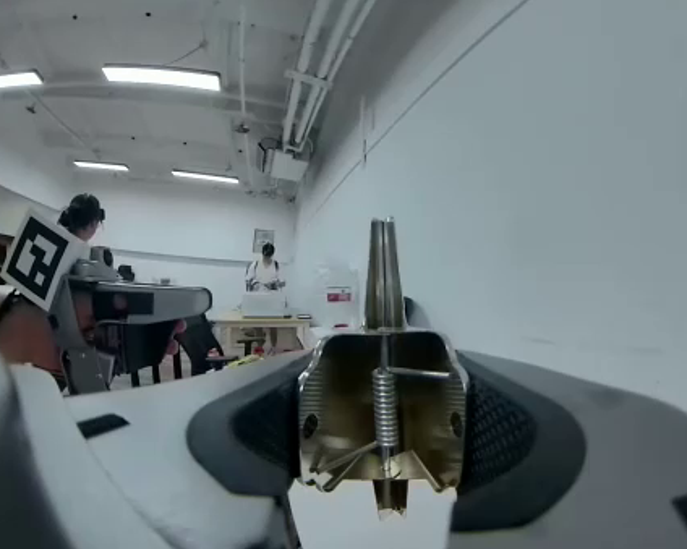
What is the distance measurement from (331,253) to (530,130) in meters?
2.189

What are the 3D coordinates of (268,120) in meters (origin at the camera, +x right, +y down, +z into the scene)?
(-1.185, -2.222, 3.182)

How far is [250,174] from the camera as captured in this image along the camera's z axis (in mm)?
4659

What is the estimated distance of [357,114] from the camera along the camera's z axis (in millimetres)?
1900

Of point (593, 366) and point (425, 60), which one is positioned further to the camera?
point (425, 60)

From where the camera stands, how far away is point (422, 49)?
95.3cm

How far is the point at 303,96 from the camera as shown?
196.1cm

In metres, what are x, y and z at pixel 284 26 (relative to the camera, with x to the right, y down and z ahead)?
(-0.709, -2.434, 1.740)

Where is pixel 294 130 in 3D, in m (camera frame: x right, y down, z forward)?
(-0.627, -1.665, 2.587)

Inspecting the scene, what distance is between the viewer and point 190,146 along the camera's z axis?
173.20 inches

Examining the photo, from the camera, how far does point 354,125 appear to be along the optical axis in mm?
1972

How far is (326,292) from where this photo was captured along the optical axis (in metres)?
1.772

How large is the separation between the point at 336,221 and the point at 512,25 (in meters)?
2.125

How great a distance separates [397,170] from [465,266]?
73.3cm

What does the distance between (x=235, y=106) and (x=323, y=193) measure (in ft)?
6.639

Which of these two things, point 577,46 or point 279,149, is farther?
point 279,149

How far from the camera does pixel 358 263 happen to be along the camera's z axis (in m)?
1.808

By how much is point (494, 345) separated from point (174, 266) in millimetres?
6988

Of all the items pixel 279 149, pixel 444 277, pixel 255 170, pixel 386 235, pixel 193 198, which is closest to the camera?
pixel 386 235

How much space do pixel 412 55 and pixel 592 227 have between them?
1363 mm

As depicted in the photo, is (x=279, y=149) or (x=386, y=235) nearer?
(x=386, y=235)

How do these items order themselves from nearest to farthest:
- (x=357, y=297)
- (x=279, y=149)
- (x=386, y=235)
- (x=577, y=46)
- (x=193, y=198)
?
1. (x=386, y=235)
2. (x=577, y=46)
3. (x=357, y=297)
4. (x=279, y=149)
5. (x=193, y=198)

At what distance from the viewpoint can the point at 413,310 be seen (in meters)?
1.111
